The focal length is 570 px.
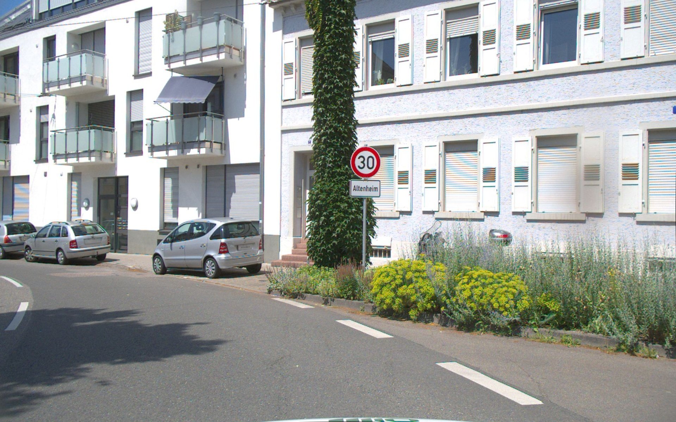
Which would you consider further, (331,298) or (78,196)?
(78,196)

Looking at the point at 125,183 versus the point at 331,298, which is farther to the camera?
the point at 125,183

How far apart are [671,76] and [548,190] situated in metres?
3.71

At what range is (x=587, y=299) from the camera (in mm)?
7654

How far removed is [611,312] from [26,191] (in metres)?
28.2

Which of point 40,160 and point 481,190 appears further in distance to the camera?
point 40,160

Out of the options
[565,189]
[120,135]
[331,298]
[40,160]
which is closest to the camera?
[331,298]

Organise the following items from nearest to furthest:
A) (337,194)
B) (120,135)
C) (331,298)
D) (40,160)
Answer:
(331,298) → (337,194) → (120,135) → (40,160)

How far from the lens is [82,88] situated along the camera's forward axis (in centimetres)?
2374

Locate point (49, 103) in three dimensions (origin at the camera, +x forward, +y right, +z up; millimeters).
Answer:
(26694, -13810, 4671)

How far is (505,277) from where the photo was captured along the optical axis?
8.36 meters

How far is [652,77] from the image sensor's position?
1334cm

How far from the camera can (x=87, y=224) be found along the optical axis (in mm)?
20662

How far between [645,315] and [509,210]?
817cm

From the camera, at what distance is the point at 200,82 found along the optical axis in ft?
66.1

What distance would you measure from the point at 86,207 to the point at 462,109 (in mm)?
17320

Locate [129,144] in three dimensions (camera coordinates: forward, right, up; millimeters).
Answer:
(23707, -8940, 2508)

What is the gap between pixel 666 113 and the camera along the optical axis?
1320 cm

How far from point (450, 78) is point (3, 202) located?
2457 centimetres

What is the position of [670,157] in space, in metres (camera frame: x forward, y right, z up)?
(13.28, 7.65, 1.11)

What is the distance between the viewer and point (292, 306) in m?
10.2

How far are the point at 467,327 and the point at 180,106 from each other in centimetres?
1732

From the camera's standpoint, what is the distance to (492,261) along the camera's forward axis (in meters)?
9.24
